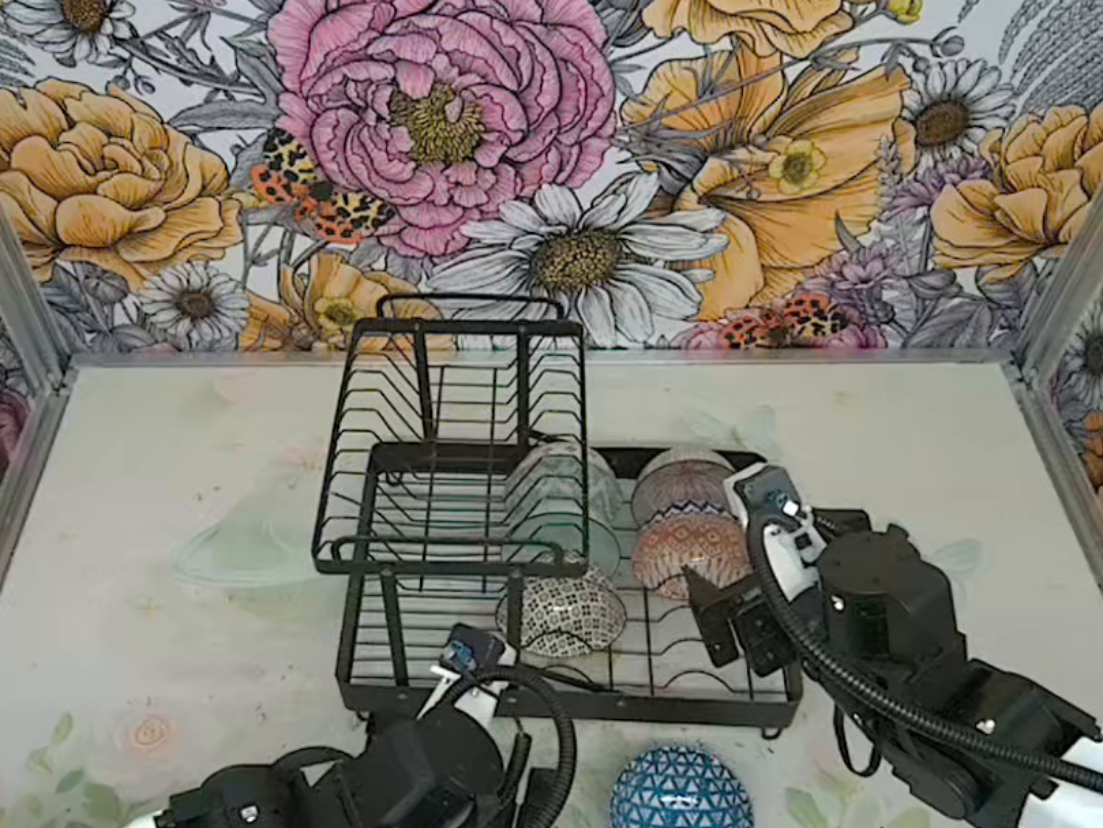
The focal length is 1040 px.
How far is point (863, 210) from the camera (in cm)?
113.0
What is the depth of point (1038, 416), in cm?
124.4
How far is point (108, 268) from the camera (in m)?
1.180
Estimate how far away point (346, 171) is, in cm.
107.9
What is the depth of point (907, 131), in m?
1.047
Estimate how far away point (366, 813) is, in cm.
53.8
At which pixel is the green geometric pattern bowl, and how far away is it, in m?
(571, 499), 0.791 m
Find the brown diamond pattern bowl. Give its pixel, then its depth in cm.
(574, 613), 99.1 cm
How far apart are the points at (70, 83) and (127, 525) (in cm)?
44.3
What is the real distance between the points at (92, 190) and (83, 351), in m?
0.250
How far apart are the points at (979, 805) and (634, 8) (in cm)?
73.5
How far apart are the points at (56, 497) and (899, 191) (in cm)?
96.4
